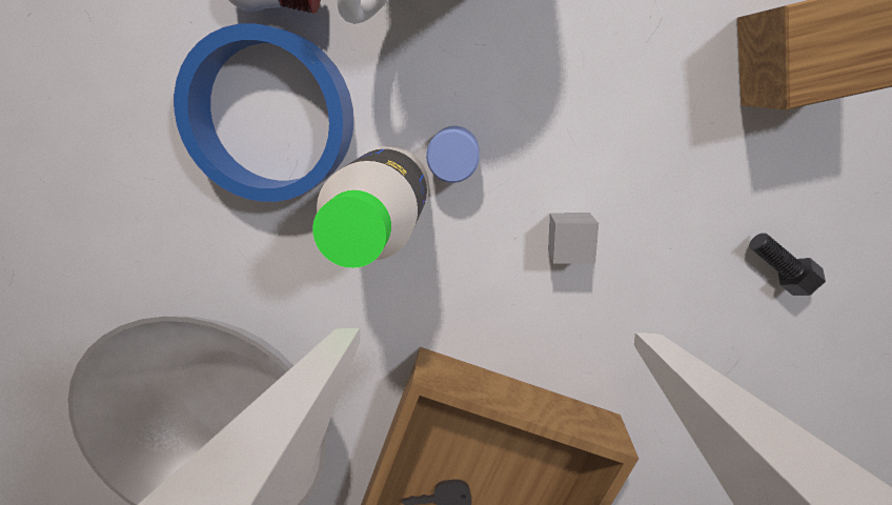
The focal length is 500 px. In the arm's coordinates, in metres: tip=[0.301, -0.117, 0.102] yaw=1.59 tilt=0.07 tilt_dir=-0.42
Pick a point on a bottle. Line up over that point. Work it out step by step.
Bottle: at (370, 206)
Where the gripper would land: (487, 200)
Error right in the picture ≈ -0.048 m
Error up in the picture ≈ 0.020 m
Picture right, in the arm's axes = (cos(yaw), sin(yaw)) = (cos(1.59), sin(1.59)) = (-0.019, 1.000)
Picture up, in the arm's axes = (-sin(yaw), cos(yaw)) = (-1.000, -0.019)
Move = error right * picture right + error up * picture up = -0.048 * (-0.019, 1.000) + 0.020 * (-1.000, -0.019) = (-0.019, -0.048) m
Target = tip + move = (0.301, -0.117) + (-0.019, -0.048) = (0.282, -0.165) m
Distance to move = sqrt((-0.019)^2 + (-0.048)^2) = 0.052 m
Lined up to begin with (within 0.02 m)? 0.052 >= 0.02, so no
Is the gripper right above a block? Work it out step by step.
Block: at (572, 238)
Where the gripper would land: (487, 200)
Error right in the picture ≈ 0.047 m
Error up in the picture ≈ -0.016 m
Picture right, in the arm's axes = (cos(yaw), sin(yaw)) = (cos(1.59), sin(1.59)) = (-0.019, 1.000)
Picture up, in the arm's axes = (-sin(yaw), cos(yaw)) = (-1.000, -0.019)
Move = error right * picture right + error up * picture up = 0.047 * (-0.019, 1.000) + (-0.016) * (-1.000, -0.019) = (0.015, 0.047) m
Target = tip + move = (0.301, -0.117) + (0.015, 0.047) = (0.316, -0.070) m
Distance to move = sqrt(0.015^2 + 0.047^2) = 0.049 m
Lined up (within 0.02 m)? 0.049 >= 0.02, so no
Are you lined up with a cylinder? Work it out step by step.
Cylinder: at (452, 154)
Where the gripper would land: (487, 200)
Error right in the picture ≈ -0.018 m
Error up in the picture ≈ 0.030 m
Picture right, in the arm's axes = (cos(yaw), sin(yaw)) = (cos(1.59), sin(1.59)) = (-0.019, 1.000)
Picture up, in the arm's axes = (-sin(yaw), cos(yaw)) = (-1.000, -0.019)
Move = error right * picture right + error up * picture up = -0.018 * (-0.019, 1.000) + 0.030 * (-1.000, -0.019) = (-0.030, -0.019) m
Target = tip + move = (0.301, -0.117) + (-0.030, -0.019) = (0.271, -0.136) m
Distance to move = sqrt((-0.030)^2 + (-0.019)^2) = 0.036 m
Lined up (within 0.02 m)? 0.036 >= 0.02, so no
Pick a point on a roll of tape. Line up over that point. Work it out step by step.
Roll of tape: at (203, 127)
Where the gripper would land: (487, 200)
Error right in the picture ≈ -0.159 m
Error up in the picture ≈ 0.042 m
Picture right, in the arm's axes = (cos(yaw), sin(yaw)) = (cos(1.59), sin(1.59)) = (-0.019, 1.000)
Picture up, in the arm's axes = (-sin(yaw), cos(yaw)) = (-1.000, -0.019)
Move = error right * picture right + error up * picture up = -0.159 * (-0.019, 1.000) + 0.042 * (-1.000, -0.019) = (-0.039, -0.160) m
Target = tip + move = (0.301, -0.117) + (-0.039, -0.160) = (0.262, -0.277) m
Distance to move = sqrt((-0.039)^2 + (-0.160)^2) = 0.165 m
Lined up to begin with (within 0.02 m)? 0.165 >= 0.02, so no
